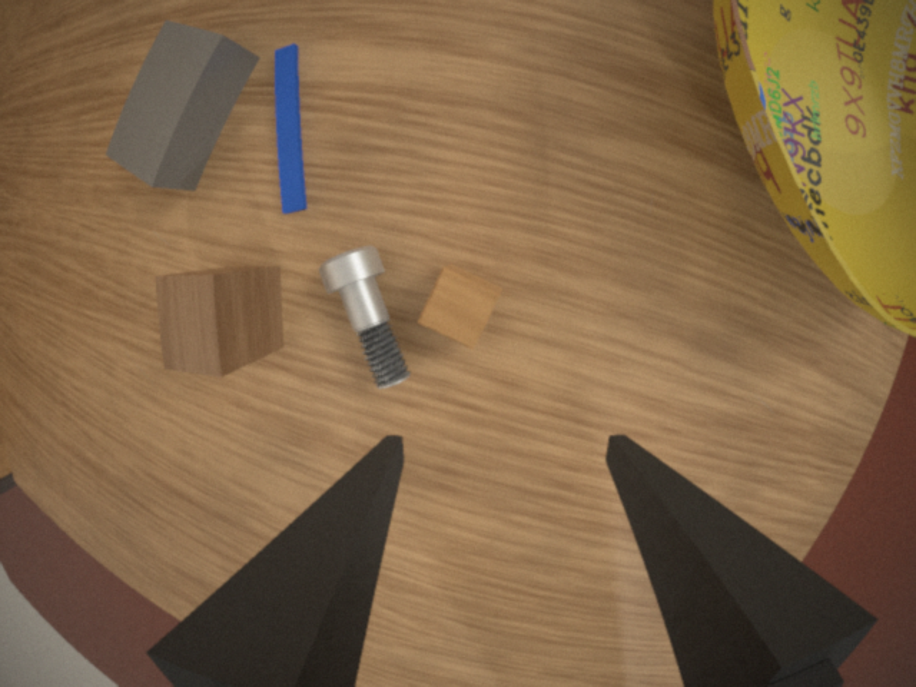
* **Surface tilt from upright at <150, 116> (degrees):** 90
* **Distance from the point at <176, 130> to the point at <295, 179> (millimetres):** 63
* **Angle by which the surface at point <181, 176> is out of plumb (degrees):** 0
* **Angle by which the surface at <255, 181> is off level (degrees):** 0
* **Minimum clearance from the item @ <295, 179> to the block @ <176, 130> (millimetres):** 11
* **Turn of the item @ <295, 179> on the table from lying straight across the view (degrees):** 84
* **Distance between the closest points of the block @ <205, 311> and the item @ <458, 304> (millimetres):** 71
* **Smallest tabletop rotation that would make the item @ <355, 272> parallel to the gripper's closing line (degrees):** 70
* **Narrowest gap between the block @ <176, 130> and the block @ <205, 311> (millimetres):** 46
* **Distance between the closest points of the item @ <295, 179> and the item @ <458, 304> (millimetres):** 70
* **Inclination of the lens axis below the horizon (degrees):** 75
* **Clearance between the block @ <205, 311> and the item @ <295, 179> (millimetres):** 24
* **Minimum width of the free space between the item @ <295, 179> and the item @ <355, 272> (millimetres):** 29
